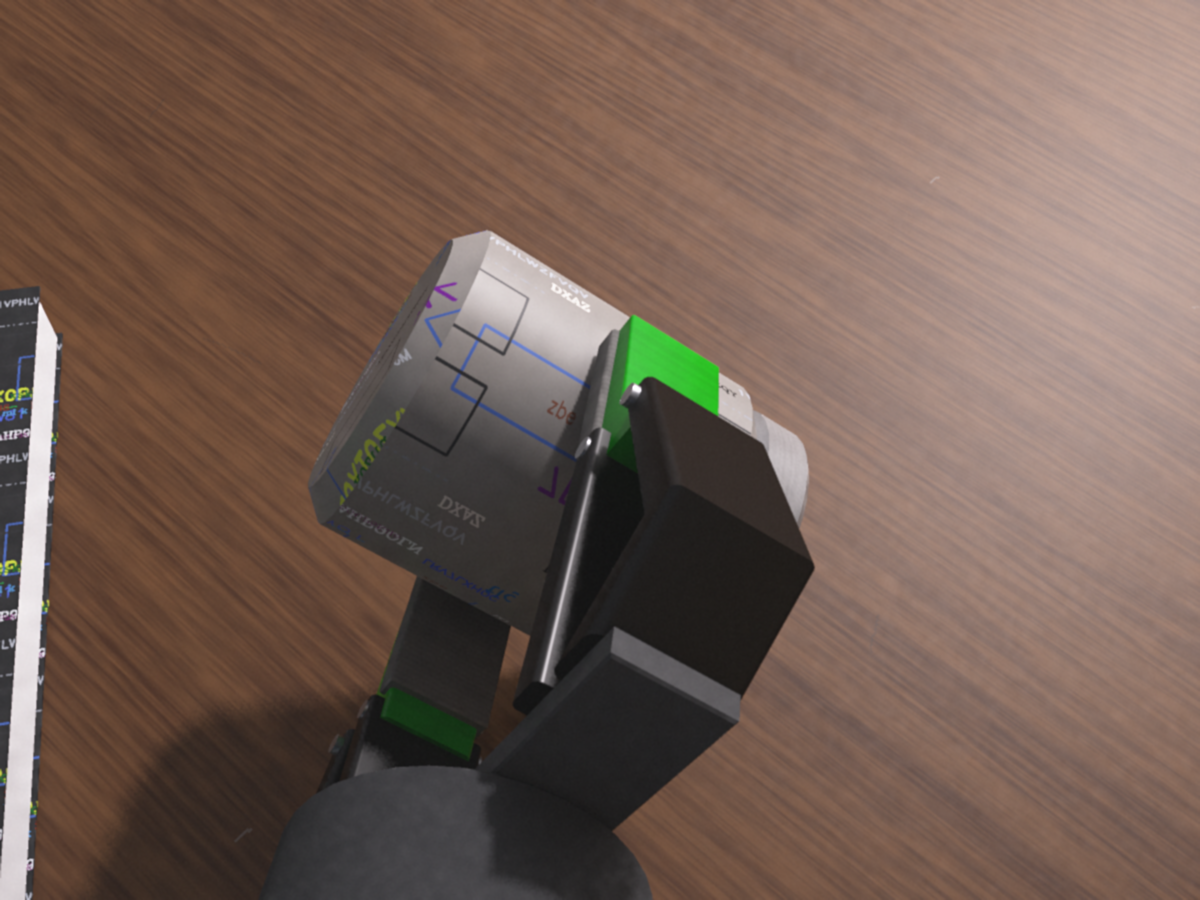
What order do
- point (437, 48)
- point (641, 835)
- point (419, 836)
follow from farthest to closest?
point (437, 48)
point (641, 835)
point (419, 836)

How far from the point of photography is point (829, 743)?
0.355m

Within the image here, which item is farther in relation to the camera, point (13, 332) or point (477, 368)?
point (13, 332)

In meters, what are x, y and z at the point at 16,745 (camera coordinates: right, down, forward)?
(-0.149, 0.075, 0.334)

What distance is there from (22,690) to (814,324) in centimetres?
26.4

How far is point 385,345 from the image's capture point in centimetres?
30.8

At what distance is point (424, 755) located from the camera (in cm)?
28.6

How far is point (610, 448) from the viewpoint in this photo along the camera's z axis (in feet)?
0.772

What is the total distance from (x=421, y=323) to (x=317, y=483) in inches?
1.73

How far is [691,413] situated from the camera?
22.6cm

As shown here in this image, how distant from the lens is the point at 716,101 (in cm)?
50.1

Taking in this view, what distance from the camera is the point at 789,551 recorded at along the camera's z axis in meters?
0.195

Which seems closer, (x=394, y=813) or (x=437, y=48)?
(x=394, y=813)

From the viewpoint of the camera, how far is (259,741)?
35.1 centimetres

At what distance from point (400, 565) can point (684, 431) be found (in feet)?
0.341

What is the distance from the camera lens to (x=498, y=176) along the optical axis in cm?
47.5

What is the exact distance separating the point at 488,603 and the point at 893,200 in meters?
0.255

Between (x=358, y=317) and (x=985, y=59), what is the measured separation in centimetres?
27.1

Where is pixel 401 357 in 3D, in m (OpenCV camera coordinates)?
(-0.040, -0.019, 0.267)

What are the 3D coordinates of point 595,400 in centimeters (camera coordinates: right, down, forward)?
(-0.1, -1.0, 25.7)

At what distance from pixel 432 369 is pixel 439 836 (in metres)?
0.103

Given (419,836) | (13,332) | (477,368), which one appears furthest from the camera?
(13,332)
